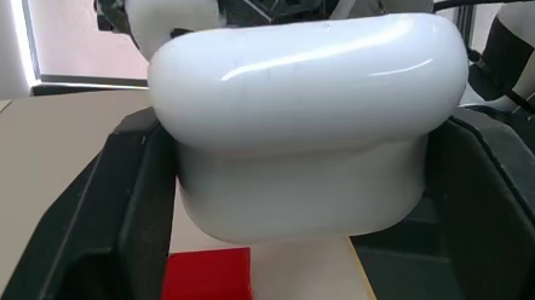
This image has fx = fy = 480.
Prompt: Quick check: width of the white case? Measure in mm. Answer in JSON.
Response: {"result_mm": 45}

Prompt: Camera distance of the white case? Measure in mm. Answer in JSON.
Response: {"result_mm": 76}

